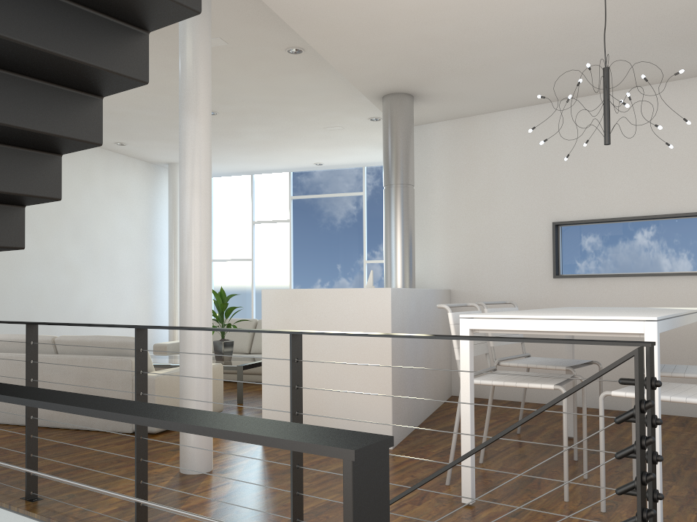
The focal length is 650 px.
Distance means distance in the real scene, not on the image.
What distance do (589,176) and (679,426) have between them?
69.9 inches

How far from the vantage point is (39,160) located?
2.31 m

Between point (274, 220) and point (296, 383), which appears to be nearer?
point (296, 383)

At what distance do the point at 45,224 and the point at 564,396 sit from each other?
19.8 ft

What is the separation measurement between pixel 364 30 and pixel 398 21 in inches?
8.0

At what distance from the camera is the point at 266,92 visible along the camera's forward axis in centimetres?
513

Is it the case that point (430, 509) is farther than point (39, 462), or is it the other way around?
point (39, 462)

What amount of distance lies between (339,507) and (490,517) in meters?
0.56

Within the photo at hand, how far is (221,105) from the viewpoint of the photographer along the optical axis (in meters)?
5.47

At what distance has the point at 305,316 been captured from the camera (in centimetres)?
353

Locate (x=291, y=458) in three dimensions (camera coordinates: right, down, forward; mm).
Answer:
(-159, 552, 1794)

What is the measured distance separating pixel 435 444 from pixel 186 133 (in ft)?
6.67

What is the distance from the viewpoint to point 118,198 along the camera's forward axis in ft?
23.8

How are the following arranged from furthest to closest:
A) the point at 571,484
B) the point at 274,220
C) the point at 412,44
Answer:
the point at 274,220 → the point at 412,44 → the point at 571,484

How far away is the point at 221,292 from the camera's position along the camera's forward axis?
17.1 ft

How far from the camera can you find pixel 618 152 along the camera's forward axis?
4.45 m

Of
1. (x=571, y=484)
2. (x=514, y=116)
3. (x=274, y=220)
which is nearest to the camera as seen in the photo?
(x=571, y=484)

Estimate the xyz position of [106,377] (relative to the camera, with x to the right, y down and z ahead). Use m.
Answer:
(-1.44, 0.69, 3.85)

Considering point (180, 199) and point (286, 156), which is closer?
point (180, 199)

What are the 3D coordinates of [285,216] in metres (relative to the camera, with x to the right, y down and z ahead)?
(-0.83, -0.58, 8.48)

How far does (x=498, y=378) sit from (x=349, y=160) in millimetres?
5317

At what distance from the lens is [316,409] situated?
137 inches

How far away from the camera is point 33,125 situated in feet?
6.69
